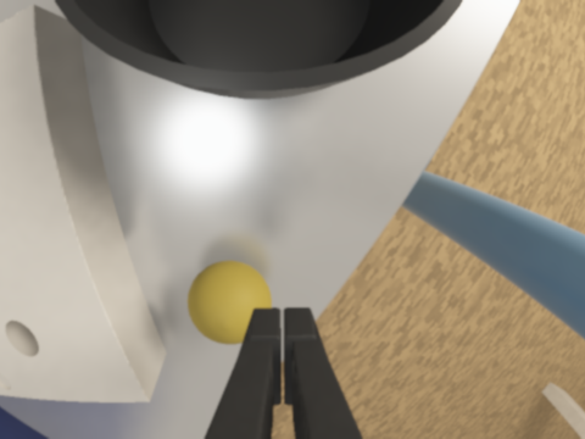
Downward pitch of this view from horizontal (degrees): 73
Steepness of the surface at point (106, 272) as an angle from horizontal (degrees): 90
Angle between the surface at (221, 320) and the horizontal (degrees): 10
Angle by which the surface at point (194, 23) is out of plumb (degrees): 90
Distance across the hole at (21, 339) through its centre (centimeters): 2
